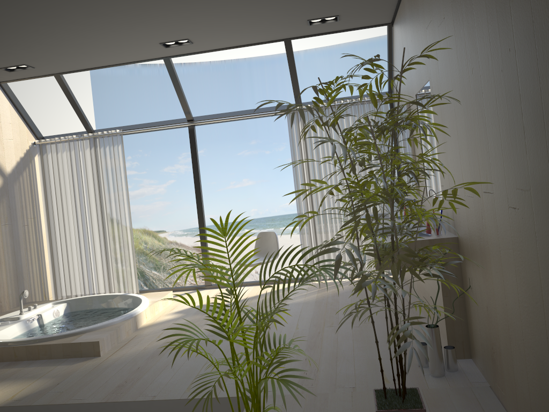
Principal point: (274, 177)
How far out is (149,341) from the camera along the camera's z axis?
405 cm

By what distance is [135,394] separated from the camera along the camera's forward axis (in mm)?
3015

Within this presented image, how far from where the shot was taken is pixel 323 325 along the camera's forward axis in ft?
13.0

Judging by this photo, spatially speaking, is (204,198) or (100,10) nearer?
(100,10)

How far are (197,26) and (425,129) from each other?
2981mm

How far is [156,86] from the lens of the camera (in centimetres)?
1570

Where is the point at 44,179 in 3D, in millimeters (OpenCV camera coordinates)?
(-2951, 32, 6096)

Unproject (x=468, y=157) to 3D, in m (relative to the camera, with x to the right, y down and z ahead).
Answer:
(1.04, -0.10, 2.54)

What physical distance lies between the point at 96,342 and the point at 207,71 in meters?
13.3

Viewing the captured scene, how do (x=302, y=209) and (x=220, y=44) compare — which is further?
(x=302, y=209)

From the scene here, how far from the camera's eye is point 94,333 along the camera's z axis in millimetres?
4024

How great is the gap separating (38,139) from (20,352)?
3165 mm

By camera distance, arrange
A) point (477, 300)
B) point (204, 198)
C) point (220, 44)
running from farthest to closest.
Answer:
1. point (204, 198)
2. point (220, 44)
3. point (477, 300)

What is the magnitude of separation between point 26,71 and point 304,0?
10.7 ft

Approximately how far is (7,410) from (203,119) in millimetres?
3710

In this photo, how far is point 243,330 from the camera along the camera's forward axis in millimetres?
1902

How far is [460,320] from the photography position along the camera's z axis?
301cm

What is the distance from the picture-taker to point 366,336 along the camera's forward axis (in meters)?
3.60

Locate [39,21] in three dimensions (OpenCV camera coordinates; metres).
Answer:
(-1.93, -1.28, 3.89)

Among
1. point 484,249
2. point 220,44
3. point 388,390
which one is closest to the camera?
point 388,390

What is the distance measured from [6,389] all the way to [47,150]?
3489 mm

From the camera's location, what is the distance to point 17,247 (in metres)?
5.62

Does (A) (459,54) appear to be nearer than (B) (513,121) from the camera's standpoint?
No
